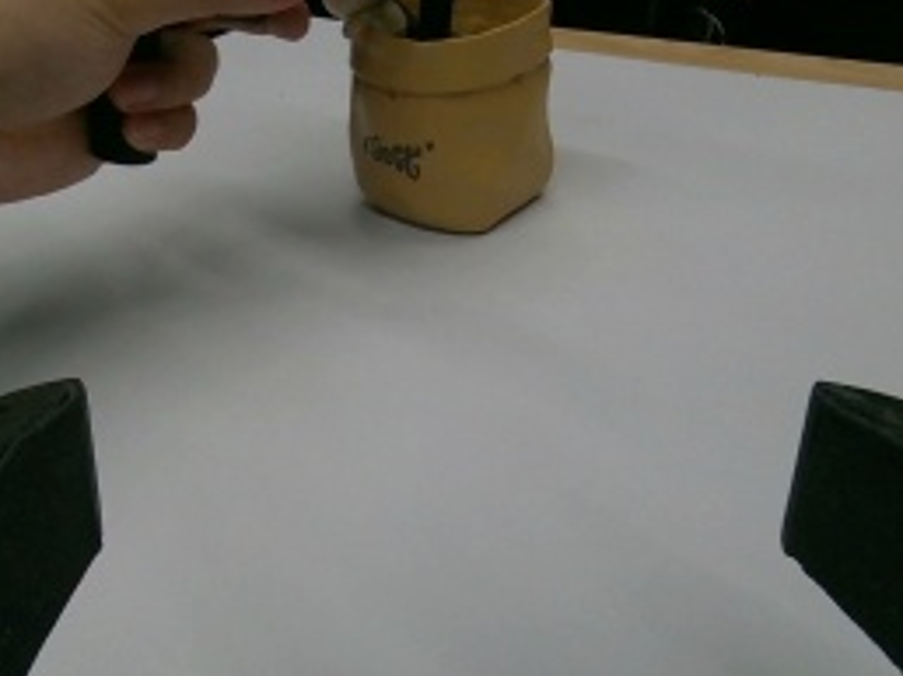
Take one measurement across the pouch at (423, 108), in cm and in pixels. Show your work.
Real size ≈ 7.7 cm
Edge pixels: (351, 108), (547, 108)
Size in pixels = 547 − 351 = 196 px
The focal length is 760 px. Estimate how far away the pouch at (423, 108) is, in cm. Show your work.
Distance from the camera = focal length × real size ÷ size in pixels = 760 × 7.7 ÷ 196 = 29.9 cm
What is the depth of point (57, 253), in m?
0.341
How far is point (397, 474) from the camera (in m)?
0.210
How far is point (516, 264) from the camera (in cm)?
28.5
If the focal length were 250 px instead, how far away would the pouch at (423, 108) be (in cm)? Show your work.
Distance from the camera = focal length × real size ÷ size in pixels = 250 × 7.7 ÷ 196 = 9.8 cm
